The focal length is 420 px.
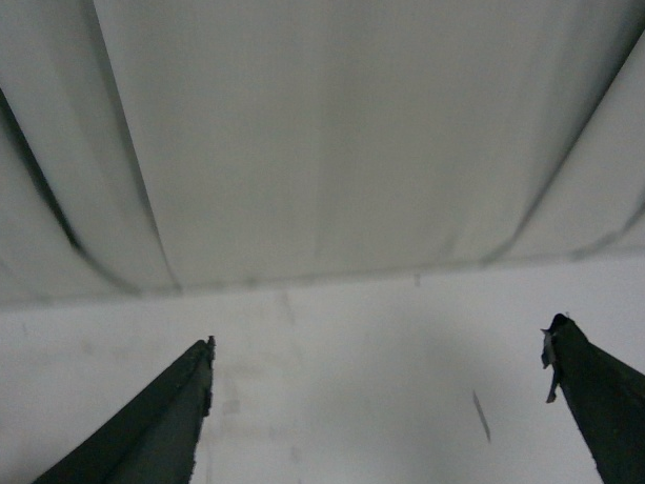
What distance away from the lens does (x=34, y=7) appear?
21.8cm

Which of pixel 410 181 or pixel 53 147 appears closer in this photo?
pixel 53 147

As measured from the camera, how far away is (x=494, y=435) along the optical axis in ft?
1.085

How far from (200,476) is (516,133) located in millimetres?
356

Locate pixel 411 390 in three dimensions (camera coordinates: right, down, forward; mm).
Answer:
(78, 129, 360)

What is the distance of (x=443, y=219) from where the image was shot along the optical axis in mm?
388

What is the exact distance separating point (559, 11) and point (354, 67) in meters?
0.130

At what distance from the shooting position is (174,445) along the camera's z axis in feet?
0.262

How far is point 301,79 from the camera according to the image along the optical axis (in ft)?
0.885

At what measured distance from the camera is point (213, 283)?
16.93 inches

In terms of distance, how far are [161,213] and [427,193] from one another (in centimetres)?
22.0

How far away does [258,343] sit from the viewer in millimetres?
396

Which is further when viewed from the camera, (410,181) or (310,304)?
(310,304)

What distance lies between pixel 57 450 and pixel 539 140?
455 millimetres

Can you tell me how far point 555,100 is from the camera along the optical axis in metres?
0.311

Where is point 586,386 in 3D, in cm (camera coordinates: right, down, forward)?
(5.4, 3.0, 8.4)

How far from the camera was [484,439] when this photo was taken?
329mm

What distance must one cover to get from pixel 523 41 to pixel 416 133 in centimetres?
8.7

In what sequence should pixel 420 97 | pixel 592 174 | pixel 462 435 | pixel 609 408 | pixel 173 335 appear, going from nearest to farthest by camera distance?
pixel 609 408, pixel 420 97, pixel 462 435, pixel 592 174, pixel 173 335

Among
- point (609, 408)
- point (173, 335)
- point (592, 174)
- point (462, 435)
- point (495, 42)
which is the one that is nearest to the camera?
point (609, 408)

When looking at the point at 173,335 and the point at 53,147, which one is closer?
the point at 53,147

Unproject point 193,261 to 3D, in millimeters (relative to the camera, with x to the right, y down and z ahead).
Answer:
(-121, 18, 394)

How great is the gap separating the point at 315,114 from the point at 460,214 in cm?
17.5
